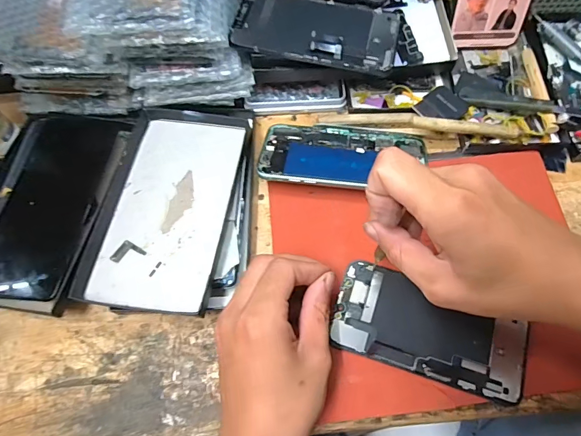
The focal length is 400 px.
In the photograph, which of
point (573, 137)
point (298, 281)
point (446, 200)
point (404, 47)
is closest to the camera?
point (446, 200)

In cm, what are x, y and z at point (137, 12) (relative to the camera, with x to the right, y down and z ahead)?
(-10.7, -14.5, 29.1)

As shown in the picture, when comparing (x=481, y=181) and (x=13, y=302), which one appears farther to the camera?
(x=13, y=302)

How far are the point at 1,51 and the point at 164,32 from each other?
12.3cm

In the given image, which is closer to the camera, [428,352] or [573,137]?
[428,352]

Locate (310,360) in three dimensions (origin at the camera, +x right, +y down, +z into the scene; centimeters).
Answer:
(1.3, 9.1, 25.2)

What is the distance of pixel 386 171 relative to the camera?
0.214 metres

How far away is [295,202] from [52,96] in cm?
23.4

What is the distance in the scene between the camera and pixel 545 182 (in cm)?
34.2

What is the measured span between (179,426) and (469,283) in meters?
0.224

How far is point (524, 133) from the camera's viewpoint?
359 mm

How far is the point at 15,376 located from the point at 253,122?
0.900ft

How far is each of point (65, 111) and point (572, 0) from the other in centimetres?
51.5

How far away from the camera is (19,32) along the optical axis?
1.051 feet

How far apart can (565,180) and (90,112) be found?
1.441ft

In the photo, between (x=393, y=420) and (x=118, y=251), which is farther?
(x=118, y=251)

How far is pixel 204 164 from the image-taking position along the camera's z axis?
1.176ft

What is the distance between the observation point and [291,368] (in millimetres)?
241

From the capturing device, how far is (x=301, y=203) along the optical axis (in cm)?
35.0

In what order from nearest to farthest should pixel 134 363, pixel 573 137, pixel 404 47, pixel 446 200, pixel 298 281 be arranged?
pixel 446 200
pixel 298 281
pixel 134 363
pixel 573 137
pixel 404 47

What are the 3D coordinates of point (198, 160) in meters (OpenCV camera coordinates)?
(-0.080, -0.051, 0.359)

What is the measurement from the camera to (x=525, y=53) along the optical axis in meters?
0.393

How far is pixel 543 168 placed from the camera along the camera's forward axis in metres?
0.345
